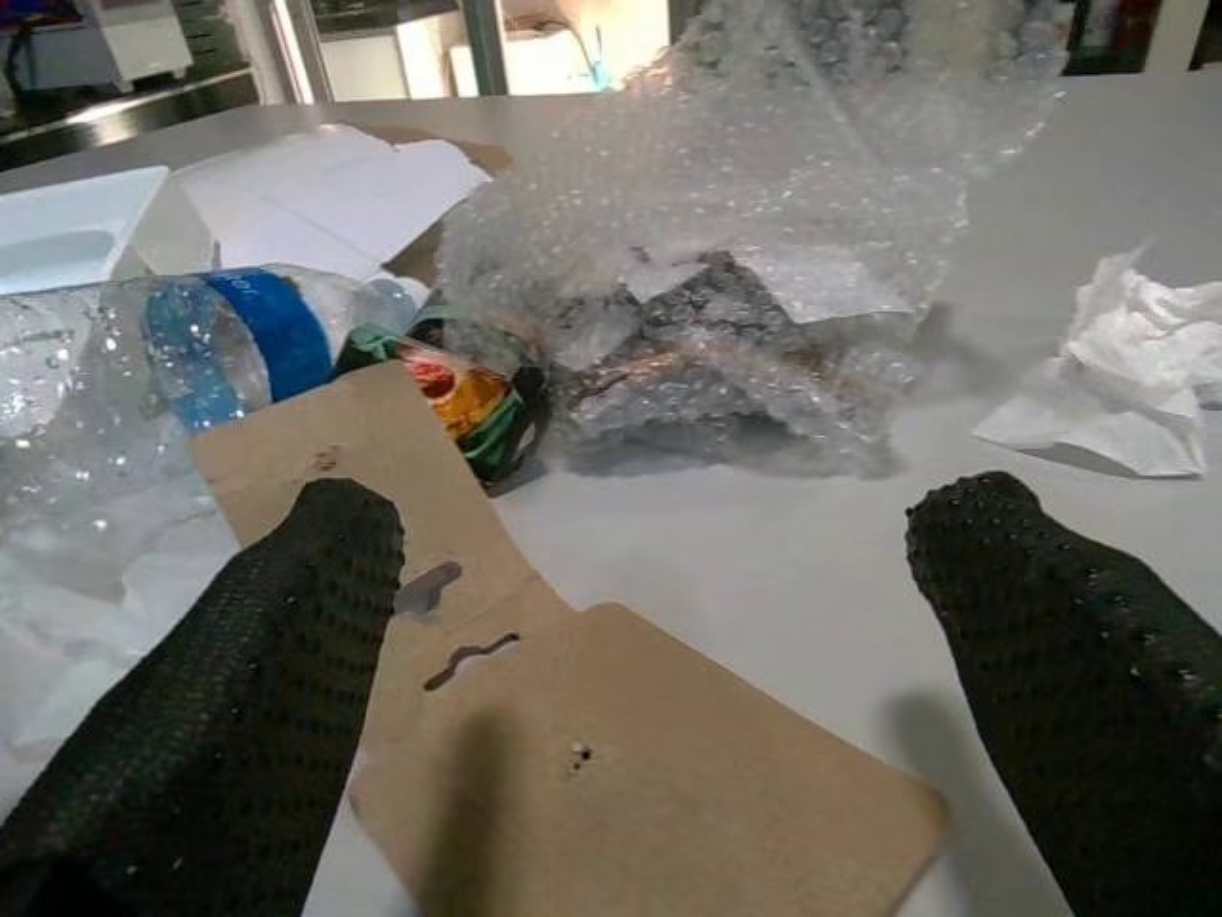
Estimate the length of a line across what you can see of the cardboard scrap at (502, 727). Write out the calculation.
Physical size ≈ 5.9 cm
Edge pixels: (394, 864), (600, 606)
Size in the image = √((600 − 394)² + (864 − 606)²) = 330 px
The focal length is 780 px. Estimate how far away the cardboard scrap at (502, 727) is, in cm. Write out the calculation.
Distance from the camera = focal length × physical size / size in the image = 780 × 5.9 / 330 = 13.9 cm
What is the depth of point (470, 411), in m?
0.193
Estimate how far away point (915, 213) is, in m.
0.205
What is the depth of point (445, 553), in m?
0.169
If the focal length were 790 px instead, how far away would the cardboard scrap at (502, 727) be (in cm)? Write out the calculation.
Distance from the camera = focal length × physical size / size in the image = 790 × 5.9 / 330 = 14.1 cm
